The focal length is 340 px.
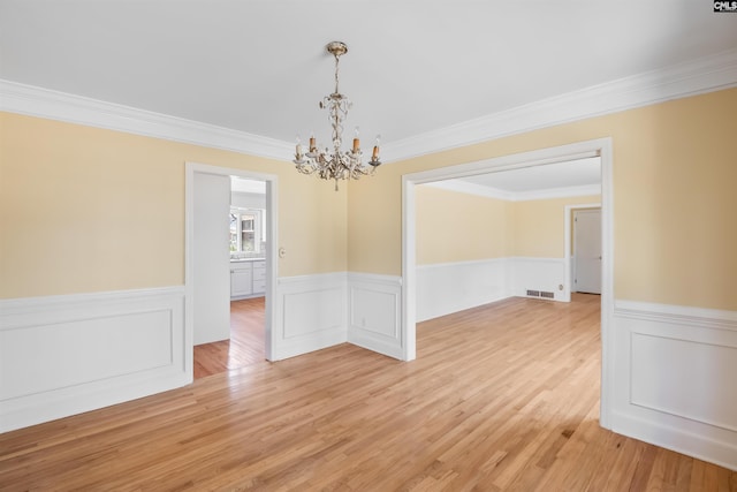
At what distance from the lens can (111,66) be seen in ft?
7.44

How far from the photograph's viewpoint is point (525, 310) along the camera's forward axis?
6.69 meters

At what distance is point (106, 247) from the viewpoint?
9.71 feet

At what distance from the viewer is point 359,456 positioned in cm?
225

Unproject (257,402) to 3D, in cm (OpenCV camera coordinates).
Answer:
(-99, 139, 299)

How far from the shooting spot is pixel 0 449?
91.4 inches

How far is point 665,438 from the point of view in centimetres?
233

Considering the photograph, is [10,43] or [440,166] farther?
[440,166]

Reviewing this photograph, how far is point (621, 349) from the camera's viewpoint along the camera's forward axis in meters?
2.53

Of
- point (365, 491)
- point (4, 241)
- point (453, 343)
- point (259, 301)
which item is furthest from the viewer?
point (259, 301)

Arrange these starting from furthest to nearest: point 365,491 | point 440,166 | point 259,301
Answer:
1. point 259,301
2. point 440,166
3. point 365,491

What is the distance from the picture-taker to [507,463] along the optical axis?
2.17m

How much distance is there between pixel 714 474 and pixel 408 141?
360cm

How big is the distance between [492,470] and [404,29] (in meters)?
2.68

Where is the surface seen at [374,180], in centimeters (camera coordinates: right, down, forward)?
(8, -86, 439)

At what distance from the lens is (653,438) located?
93.4 inches

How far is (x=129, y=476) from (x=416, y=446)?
1826 mm

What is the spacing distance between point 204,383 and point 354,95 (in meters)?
3.10

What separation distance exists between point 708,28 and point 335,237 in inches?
148

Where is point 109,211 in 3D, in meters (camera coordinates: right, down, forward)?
(-2.28, -0.31, 2.97)

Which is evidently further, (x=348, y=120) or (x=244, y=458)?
(x=348, y=120)

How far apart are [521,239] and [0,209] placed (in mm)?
8739

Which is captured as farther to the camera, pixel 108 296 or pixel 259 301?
pixel 259 301
